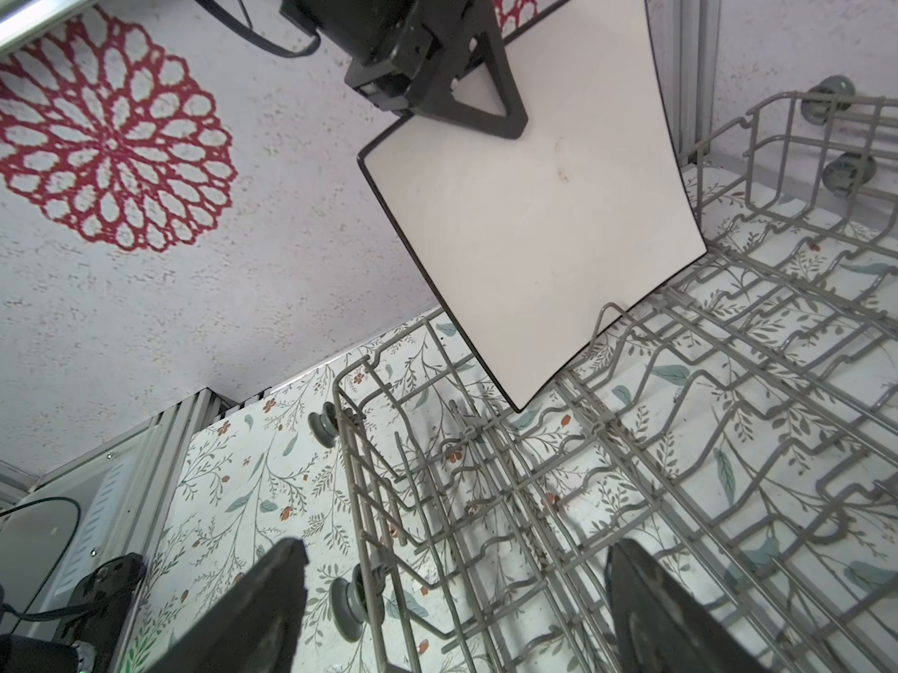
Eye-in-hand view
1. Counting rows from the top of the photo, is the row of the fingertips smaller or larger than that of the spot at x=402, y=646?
Smaller
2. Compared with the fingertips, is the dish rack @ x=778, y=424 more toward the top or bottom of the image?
Top
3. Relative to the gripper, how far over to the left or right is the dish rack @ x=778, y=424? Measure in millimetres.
Right: 210 millimeters
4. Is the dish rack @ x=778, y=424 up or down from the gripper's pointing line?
Down
